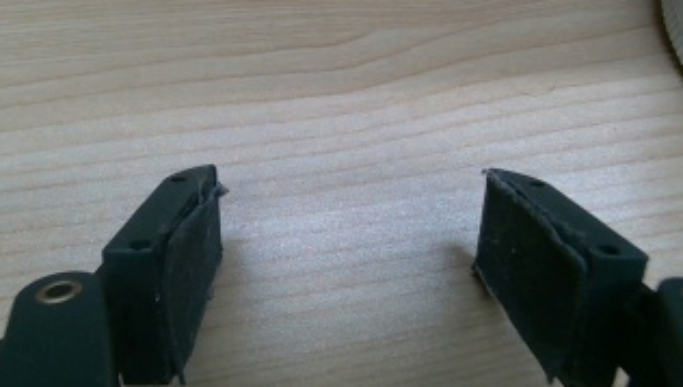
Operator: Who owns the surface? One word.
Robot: Unknown
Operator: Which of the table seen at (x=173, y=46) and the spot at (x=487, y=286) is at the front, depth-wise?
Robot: Closer: the spot at (x=487, y=286)
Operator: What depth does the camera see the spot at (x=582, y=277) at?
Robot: Around 6.7cm.
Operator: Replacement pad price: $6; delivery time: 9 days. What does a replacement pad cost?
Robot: A replacement pad costs $6.
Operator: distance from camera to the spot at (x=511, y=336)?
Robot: Depth: 10.4cm.
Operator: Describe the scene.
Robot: Two dark gripper jaws reach in from the lower left and lower right, with an empty gap between them. Below them is a light surface with wavy wood grain. Part of a rounded, ridged object shows at the top right corner.
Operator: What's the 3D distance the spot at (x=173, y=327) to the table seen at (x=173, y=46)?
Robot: Around 9.7cm, point to point.
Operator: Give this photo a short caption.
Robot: Two black gripper fingers are held open over a pale wood-grain surface.
